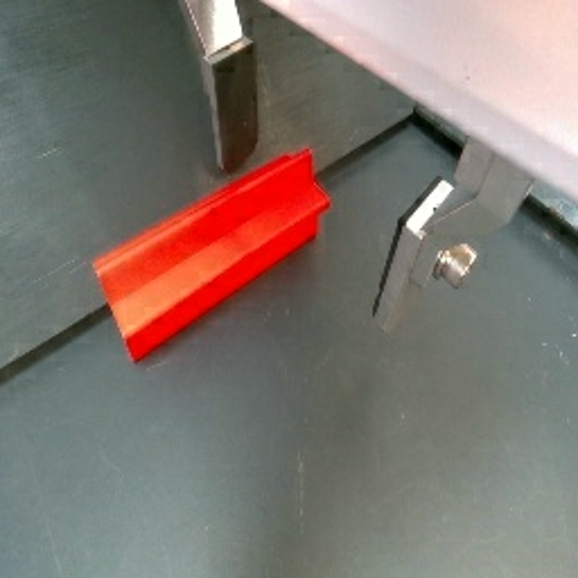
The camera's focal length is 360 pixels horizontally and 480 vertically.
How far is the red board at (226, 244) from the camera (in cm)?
15.1
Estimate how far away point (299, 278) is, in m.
0.17
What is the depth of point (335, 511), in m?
0.12
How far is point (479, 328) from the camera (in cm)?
16.3
